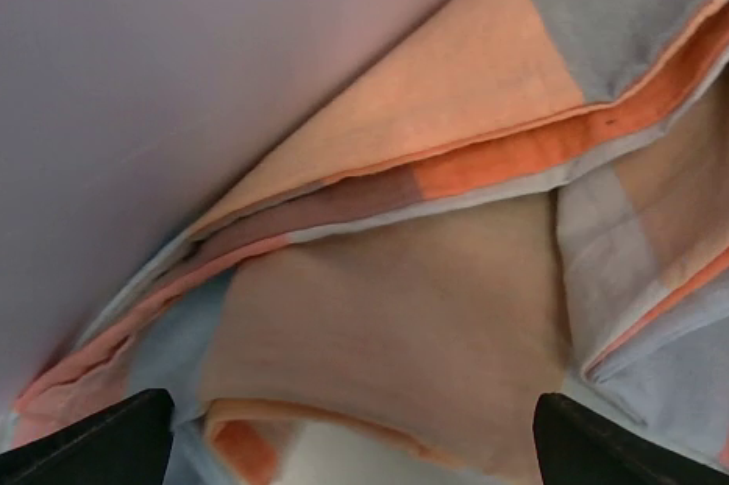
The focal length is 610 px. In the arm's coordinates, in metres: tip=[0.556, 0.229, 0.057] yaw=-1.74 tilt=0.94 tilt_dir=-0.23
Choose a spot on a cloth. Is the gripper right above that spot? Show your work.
Cloth: pixel (564, 309)
Spot straight below the gripper: (353, 405)
Gap right in the picture ≈ 0.063 m
Gap up in the picture ≈ 0.026 m
Picture right, in the arm's axes = (cos(yaw), sin(yaw)) = (cos(-1.74), sin(-1.74)) = (-0.168, -0.986)
Picture up, in the arm's axes = (-sin(yaw), cos(yaw)) = (0.986, -0.168)
Move = gap right * picture right + gap up * picture up = 0.063 * (-0.168, -0.986) + 0.026 * (0.986, -0.168) = (0.015, -0.066) m
Goal = tip + move = (0.556, 0.229) + (0.015, -0.066) = (0.571, 0.163) m
Distance to move = sqrt(0.015^2 + (-0.066)^2) = 0.068 m
Lined up (within 0.02 m)? 0.068 >= 0.02, so no
